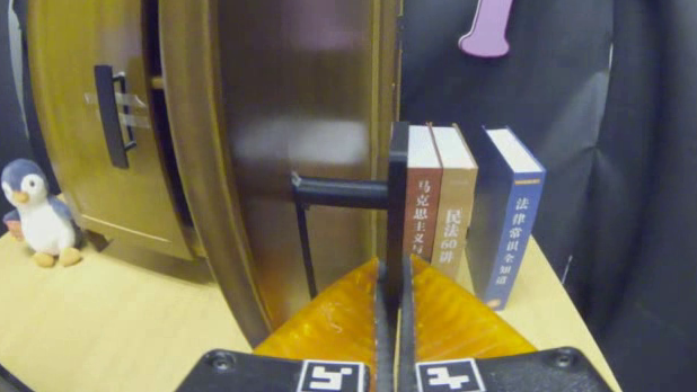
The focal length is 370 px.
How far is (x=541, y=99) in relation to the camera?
0.860m

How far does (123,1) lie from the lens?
30.7 centimetres

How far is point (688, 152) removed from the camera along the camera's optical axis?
1.495 ft

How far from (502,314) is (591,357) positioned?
16.6cm

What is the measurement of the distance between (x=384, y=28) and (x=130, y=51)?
30.5cm

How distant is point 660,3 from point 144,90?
3.136 ft

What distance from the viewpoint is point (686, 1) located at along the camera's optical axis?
348 mm

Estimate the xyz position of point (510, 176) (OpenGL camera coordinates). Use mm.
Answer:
(183, 20, -381)

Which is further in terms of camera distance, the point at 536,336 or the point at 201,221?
the point at 536,336

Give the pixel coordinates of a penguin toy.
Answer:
(37, 214)

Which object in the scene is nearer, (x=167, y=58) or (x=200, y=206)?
(x=167, y=58)

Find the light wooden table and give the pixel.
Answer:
(107, 338)

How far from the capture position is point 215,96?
8.9 centimetres

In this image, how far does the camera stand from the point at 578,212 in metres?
1.009

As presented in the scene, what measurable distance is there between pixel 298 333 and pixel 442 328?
0.042 metres

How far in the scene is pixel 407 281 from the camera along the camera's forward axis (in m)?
0.128

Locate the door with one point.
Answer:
(282, 34)

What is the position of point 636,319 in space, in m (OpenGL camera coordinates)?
(0.644, -0.388, -0.606)

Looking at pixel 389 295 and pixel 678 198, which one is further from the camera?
pixel 678 198

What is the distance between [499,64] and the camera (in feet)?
2.696
